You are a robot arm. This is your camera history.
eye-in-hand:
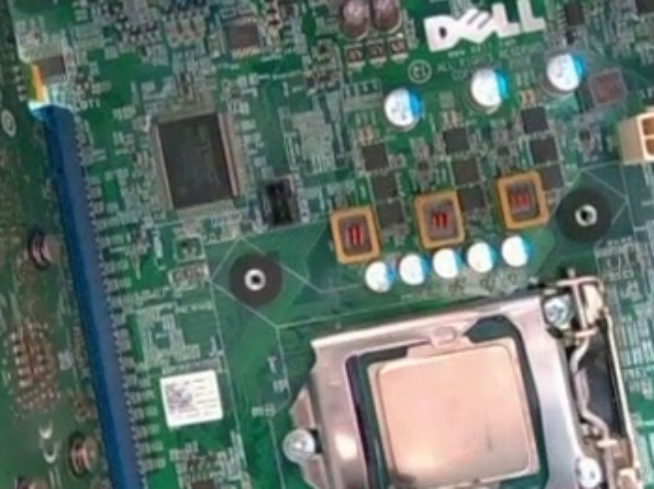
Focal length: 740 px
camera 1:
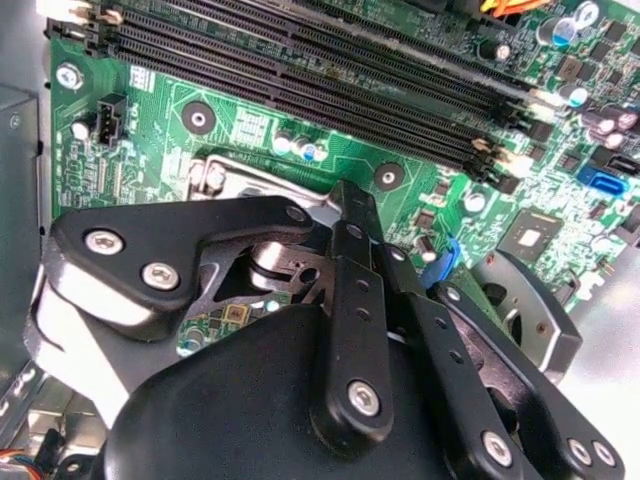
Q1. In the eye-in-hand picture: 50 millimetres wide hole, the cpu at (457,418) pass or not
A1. Yep

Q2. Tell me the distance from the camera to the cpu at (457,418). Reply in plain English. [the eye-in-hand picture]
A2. Around 159 millimetres.

